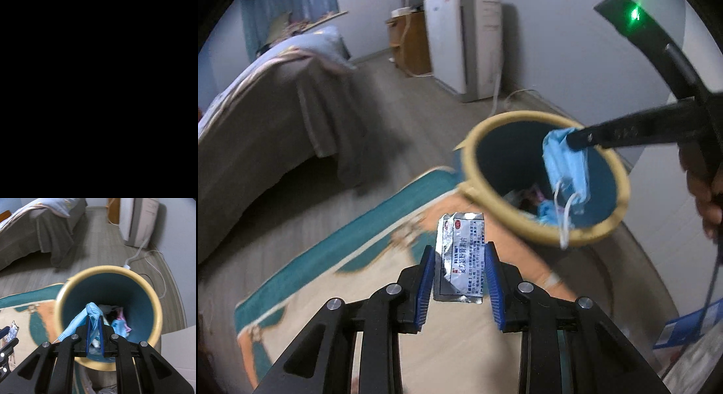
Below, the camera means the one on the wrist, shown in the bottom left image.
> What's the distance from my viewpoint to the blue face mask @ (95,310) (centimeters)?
~14.0 cm.
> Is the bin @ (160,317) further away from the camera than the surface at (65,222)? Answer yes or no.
No.
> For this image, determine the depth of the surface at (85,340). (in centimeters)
~7.9 cm.
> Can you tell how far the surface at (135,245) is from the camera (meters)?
~0.714 m.
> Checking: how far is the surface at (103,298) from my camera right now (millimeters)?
~352 mm.
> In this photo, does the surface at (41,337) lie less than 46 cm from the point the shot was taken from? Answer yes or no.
Yes.
